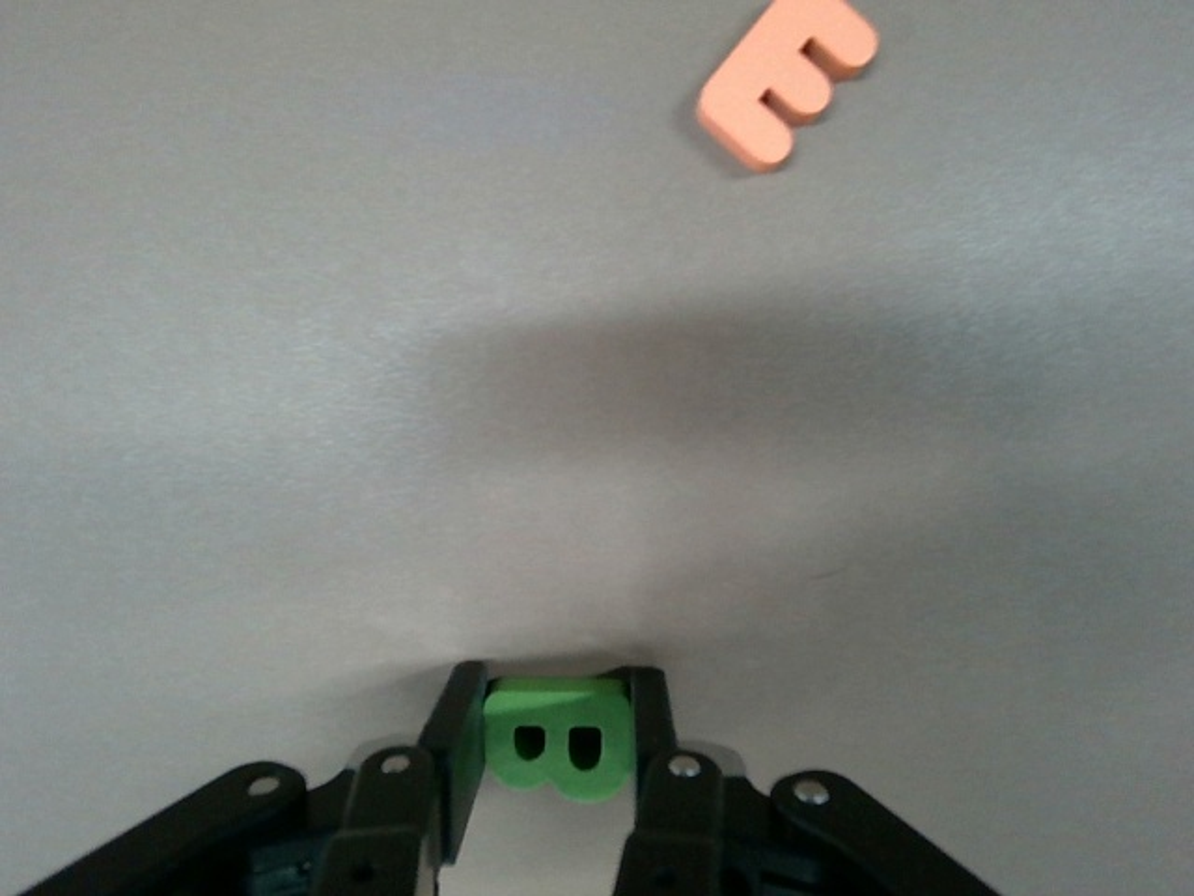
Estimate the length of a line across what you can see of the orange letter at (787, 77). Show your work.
True span ≈ 2.0 cm
Endpoints: (743, 38), (823, 108)
Span in the image = √((823 - 743)² + (108 - 38)²) = 106 px
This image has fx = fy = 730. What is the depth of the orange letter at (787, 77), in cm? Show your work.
Depth = focal length · true span / span in the image = 730 · 2.0 / 106 = 13.8 cm
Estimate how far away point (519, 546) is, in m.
0.155
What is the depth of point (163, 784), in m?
0.162
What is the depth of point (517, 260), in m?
0.148
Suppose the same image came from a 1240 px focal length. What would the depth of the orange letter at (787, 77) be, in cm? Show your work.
Depth = focal length · true span / span in the image = 1240 · 2.0 / 106 = 23.4 cm
